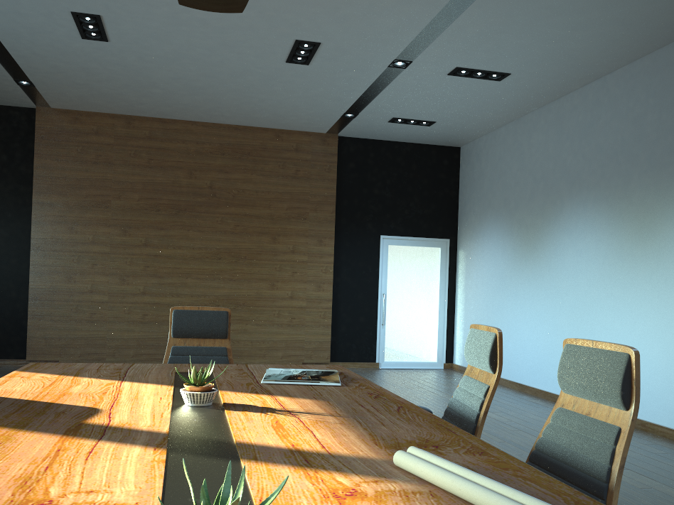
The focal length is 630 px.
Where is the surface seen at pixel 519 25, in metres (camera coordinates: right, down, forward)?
(1.65, -2.05, 5.84)

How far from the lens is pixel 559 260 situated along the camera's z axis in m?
7.65

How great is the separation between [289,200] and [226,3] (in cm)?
691

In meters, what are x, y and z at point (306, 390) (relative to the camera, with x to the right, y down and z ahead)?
(-0.14, 0.64, 2.88)

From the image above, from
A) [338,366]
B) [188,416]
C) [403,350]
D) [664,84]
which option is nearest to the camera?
[188,416]

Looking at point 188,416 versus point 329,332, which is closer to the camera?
point 188,416

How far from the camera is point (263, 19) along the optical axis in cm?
587

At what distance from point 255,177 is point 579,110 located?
15.3 ft

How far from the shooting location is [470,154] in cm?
1027

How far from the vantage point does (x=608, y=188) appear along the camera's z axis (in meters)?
6.86

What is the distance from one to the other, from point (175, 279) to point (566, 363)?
306 inches

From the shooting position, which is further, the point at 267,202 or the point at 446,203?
the point at 446,203

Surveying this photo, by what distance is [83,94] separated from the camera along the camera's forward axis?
27.4 feet

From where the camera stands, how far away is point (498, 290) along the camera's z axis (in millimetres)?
9081

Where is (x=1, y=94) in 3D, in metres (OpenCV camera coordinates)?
(-4.51, -2.11, 8.51)

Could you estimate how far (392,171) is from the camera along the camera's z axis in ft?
33.9

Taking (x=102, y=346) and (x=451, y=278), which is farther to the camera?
(x=451, y=278)

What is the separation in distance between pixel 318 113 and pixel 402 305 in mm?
3402

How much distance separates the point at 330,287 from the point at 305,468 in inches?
326

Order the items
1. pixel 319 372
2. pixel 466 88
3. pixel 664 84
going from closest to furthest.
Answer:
pixel 319 372 < pixel 664 84 < pixel 466 88

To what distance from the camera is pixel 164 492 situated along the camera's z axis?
1.40 meters

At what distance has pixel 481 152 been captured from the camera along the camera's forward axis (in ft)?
32.4

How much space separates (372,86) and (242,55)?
1.68m
